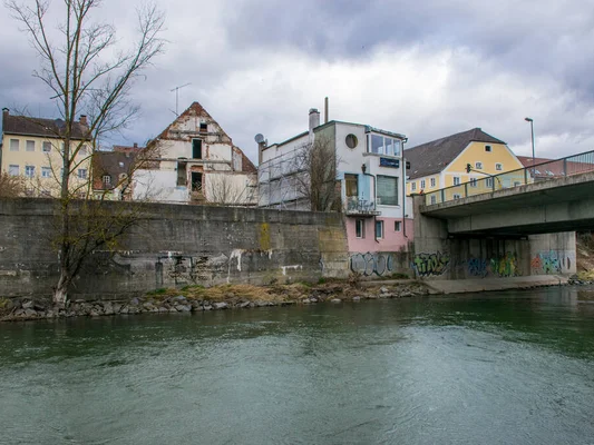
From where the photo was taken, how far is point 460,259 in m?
38.0

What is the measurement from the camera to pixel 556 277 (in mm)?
42479

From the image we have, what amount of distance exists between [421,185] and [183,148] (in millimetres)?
30354

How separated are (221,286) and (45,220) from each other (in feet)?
31.5

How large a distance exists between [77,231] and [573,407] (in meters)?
20.9

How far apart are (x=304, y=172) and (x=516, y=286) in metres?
19.4

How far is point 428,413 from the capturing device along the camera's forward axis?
356 inches

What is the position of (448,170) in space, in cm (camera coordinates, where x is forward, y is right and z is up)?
(5579, 1760, 602)

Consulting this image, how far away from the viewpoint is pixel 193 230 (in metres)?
27.3

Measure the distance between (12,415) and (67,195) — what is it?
50.5 feet

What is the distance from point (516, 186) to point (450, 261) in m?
11.8

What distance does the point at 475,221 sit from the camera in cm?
3458

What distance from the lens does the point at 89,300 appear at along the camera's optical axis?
23425 millimetres

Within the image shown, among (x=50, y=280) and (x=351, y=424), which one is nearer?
(x=351, y=424)

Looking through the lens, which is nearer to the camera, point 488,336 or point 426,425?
point 426,425

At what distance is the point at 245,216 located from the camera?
96.3 feet

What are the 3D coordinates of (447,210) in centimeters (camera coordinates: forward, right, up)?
(3444, 1078, 84)

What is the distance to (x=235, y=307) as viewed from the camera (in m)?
25.0

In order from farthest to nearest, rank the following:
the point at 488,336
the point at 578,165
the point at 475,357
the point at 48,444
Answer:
the point at 578,165 → the point at 488,336 → the point at 475,357 → the point at 48,444

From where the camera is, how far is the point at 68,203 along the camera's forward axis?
22.4 meters

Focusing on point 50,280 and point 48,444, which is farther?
point 50,280

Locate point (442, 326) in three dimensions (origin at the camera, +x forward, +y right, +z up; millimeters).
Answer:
(18831, 5721, -4084)

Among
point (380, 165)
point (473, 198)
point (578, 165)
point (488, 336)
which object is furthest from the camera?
point (380, 165)
